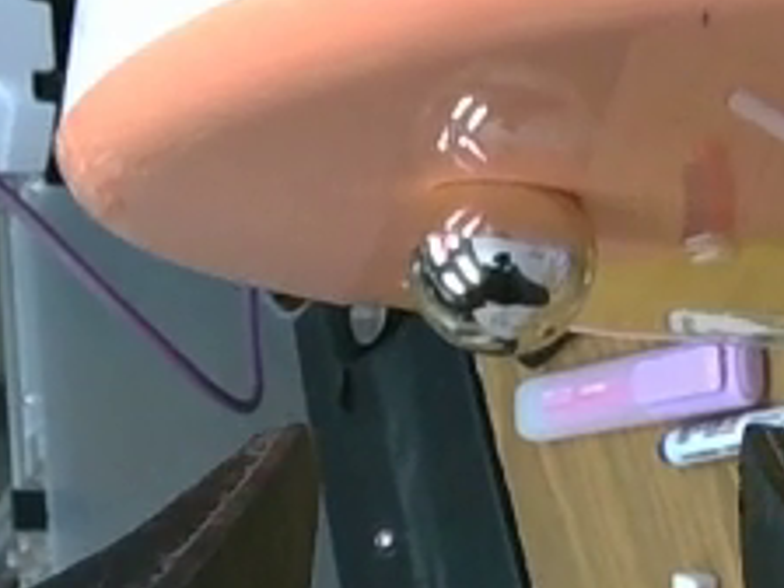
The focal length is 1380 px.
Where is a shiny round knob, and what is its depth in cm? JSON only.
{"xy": [505, 257], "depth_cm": 15.9}
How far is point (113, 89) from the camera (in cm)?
15.0
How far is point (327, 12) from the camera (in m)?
0.119
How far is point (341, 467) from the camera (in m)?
0.629
